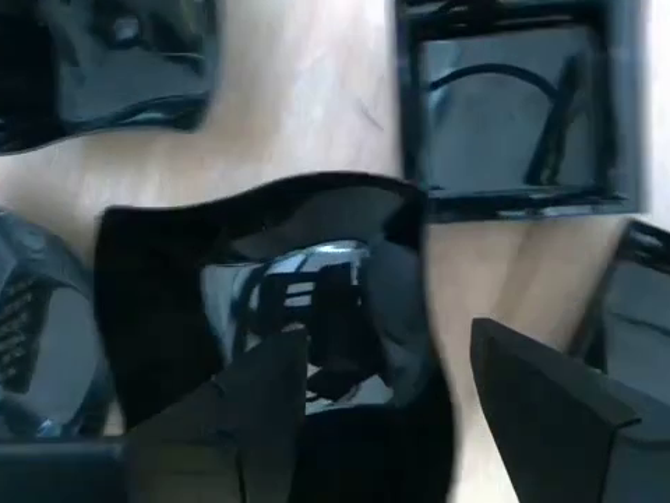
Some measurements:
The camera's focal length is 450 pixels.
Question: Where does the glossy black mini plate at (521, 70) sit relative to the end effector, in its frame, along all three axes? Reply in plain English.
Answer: 0.038 m to the right, 0.061 m up and 0.035 m forward, relative to the hand.

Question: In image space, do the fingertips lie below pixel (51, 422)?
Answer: No.

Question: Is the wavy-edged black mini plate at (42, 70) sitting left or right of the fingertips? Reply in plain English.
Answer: Confirmed: left.

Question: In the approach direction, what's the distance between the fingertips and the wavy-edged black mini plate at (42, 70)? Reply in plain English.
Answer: Roughly 0.054 m ahead of the tips.

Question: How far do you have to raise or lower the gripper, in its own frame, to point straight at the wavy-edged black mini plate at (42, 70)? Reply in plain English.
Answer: The up/down offset of the wavy-edged black mini plate at (42, 70) from the tool axis, in the tool frame, is 0.062 m up.

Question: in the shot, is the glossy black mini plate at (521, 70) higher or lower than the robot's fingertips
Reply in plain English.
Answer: In the shot, the glossy black mini plate at (521, 70) appears higher than the robot's fingertips.

